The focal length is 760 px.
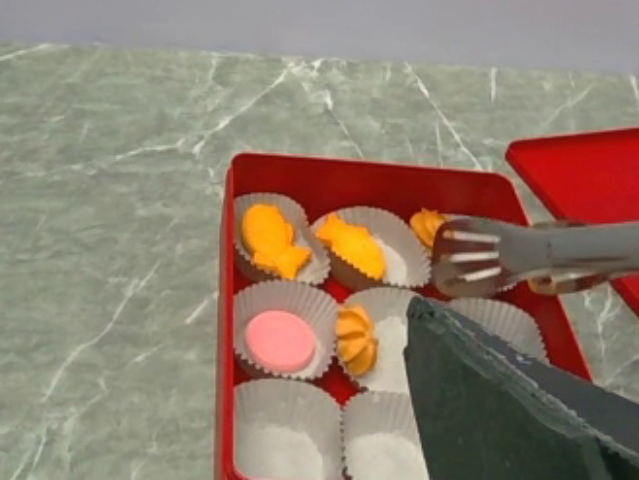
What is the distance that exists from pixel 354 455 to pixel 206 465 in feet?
0.273

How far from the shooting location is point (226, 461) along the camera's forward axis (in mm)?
361

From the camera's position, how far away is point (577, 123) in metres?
0.740

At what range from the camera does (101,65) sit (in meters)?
0.678

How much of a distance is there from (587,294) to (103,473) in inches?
14.24

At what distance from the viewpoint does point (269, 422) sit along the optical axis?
43.9cm

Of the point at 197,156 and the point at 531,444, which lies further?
the point at 197,156

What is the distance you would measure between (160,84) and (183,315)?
0.270m

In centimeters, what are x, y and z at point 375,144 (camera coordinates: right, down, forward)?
(4.7, -8.2, 66.1)

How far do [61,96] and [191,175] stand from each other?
0.497ft

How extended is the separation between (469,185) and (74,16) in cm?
39.4

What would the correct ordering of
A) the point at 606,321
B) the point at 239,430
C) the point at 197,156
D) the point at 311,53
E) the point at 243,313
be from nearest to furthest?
1. the point at 239,430
2. the point at 243,313
3. the point at 606,321
4. the point at 197,156
5. the point at 311,53

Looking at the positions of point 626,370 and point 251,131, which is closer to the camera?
point 626,370

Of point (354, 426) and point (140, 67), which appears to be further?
point (140, 67)

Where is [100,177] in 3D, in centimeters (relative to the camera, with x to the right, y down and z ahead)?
(-16.9, -4.8, 56.9)

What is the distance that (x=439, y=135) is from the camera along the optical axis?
2.253 feet

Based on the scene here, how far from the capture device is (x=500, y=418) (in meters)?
0.106

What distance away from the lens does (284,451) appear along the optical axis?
429 mm

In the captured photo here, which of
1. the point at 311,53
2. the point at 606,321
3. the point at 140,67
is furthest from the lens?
the point at 311,53

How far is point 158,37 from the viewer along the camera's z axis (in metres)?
0.712

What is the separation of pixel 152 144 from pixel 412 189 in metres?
0.213

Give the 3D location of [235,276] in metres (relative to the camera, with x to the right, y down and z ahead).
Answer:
(-0.057, 0.025, 0.515)

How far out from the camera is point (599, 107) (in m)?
0.767
